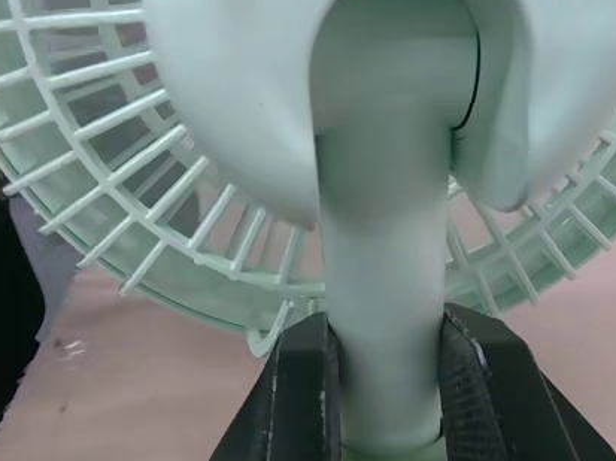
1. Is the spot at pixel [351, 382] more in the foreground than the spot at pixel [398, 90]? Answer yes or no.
No
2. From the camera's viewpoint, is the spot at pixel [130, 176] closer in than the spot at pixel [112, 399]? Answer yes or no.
Yes
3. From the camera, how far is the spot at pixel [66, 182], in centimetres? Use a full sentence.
The spot at pixel [66, 182] has a depth from the camera of 9.9 cm.
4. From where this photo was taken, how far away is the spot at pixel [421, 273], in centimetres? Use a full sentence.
In camera coordinates, the spot at pixel [421, 273] has a depth of 7.8 cm.
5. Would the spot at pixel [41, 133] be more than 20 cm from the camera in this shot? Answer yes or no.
No
